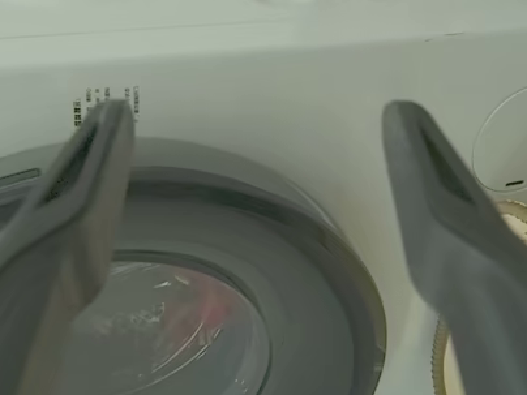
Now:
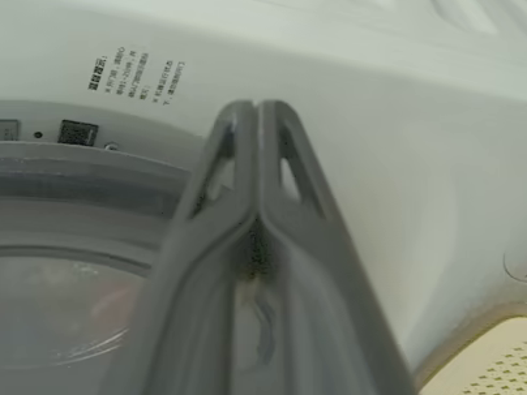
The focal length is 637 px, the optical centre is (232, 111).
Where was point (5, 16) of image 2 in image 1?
[0, 90]
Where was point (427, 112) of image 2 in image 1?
[345, 69]
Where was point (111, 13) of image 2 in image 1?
[74, 66]
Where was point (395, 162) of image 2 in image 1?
[336, 116]
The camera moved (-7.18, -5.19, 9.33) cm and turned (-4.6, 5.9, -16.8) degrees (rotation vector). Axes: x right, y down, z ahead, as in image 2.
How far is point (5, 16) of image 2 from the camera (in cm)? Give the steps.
Match in image 1: (0, 90)
Lens distortion: small
Without the rotation = (0, 90) rotated by (4.6, -5.9, 16.8) degrees = (-55, -43)
Parallax in x = -55 - 5 = -60 px
Pixels from centre = -55 - 232 = -287 px
Depth = (focal length * move right - pixels from centre * move ahead) / parallax = (637 * (-7.18) - (-287) * 9.33) / (-60) = (-4573.66 - (-2677.71)) / (-60) = -1895.95 / (-60) = 31.6 cm
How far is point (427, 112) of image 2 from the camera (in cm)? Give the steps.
Match in image 1: (345, 69)
Lens distortion: small
Without the rotation = (345, 69) rotated by (4.6, -5.9, 16.8) degrees = (294, 44)
Parallax in x = 294 - 427 = -133 px
Pixels from centre = 294 - 232 = 62 px
Depth = (focal length * move right - pixels from centre * move ahead) / parallax = (637 * (-7.18) - 62 * 9.33) / (-133) = (-4573.66 - 578.46) / (-133) = -5152.12 / (-133) = 38.7 cm
